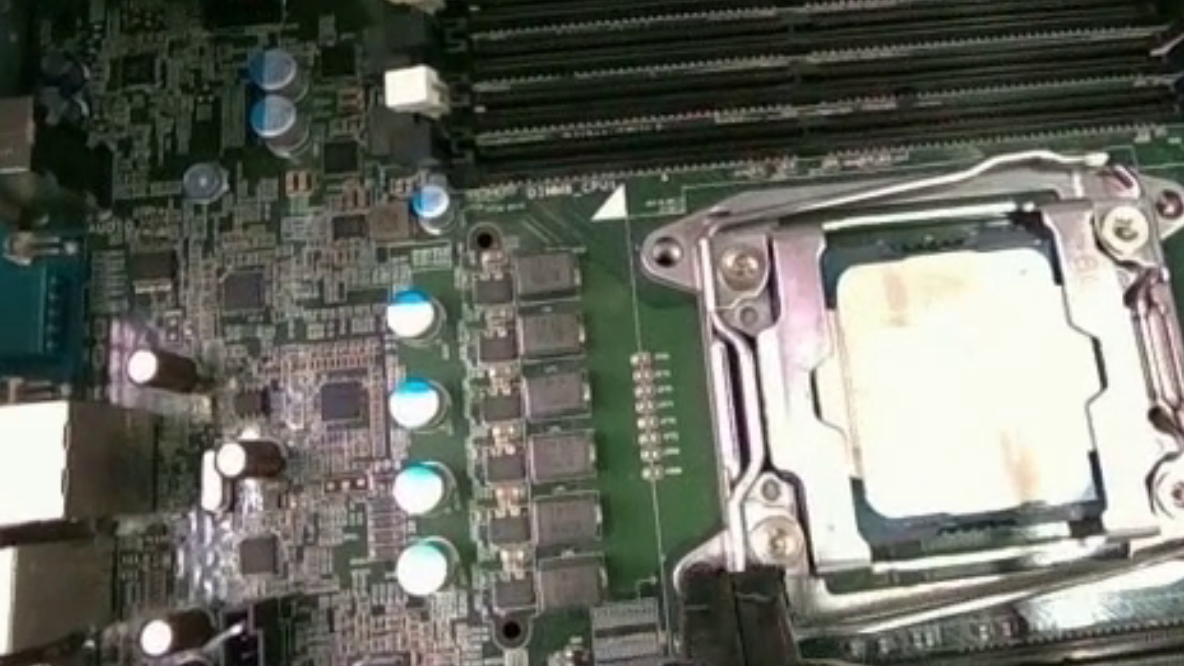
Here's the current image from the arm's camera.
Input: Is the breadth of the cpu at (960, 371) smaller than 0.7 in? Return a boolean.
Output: false
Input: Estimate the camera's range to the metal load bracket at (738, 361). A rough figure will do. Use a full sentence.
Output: The range from the camera to the metal load bracket at (738, 361) is 18 cm.
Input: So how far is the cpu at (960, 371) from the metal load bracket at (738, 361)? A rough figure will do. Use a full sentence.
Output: The real-world distance between the cpu at (960, 371) and the metal load bracket at (738, 361) is approximately 4 cm.
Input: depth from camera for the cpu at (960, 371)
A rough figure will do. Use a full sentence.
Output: The distance between the lens and the cpu at (960, 371) is 17 cm.
